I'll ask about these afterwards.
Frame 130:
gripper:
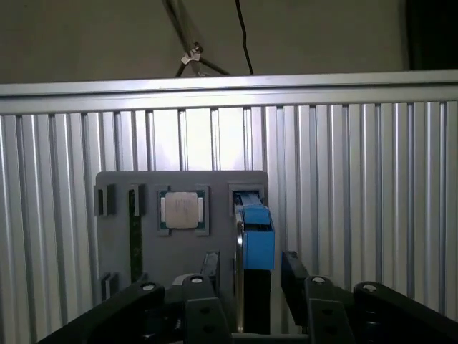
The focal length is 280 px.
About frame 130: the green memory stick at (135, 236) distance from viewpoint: 32 cm
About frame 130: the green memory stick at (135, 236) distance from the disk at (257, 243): 19 cm
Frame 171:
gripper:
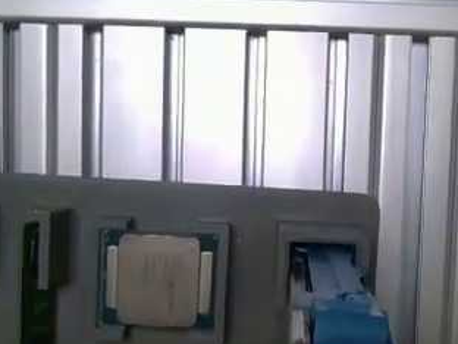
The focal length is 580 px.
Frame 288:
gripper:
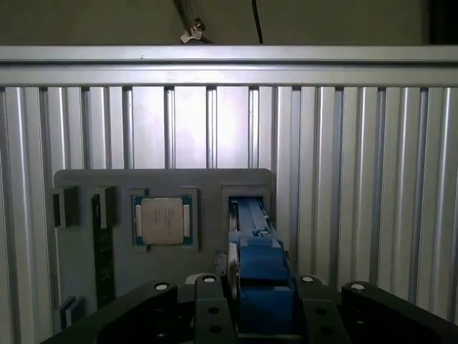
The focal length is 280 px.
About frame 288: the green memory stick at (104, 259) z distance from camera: 25 cm
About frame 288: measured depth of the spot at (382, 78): 26 cm
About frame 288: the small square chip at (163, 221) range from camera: 25 cm
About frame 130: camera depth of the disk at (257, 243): 19 cm
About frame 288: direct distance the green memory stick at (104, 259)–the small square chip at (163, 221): 6 cm
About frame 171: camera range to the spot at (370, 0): 28 cm
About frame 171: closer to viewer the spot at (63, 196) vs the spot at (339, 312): the spot at (339, 312)
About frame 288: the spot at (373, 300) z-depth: 10 cm
